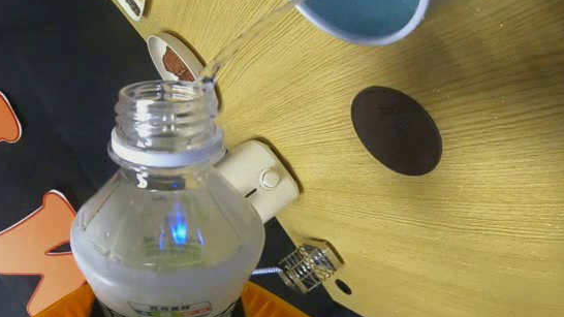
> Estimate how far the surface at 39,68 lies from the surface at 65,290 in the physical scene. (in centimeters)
66.0 centimeters
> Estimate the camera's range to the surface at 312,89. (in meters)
0.413 meters
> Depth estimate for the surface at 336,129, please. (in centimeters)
42.9 centimeters
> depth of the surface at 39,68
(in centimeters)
66.0 centimeters
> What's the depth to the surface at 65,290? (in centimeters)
64.3 centimeters
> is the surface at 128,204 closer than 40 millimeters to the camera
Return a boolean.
False
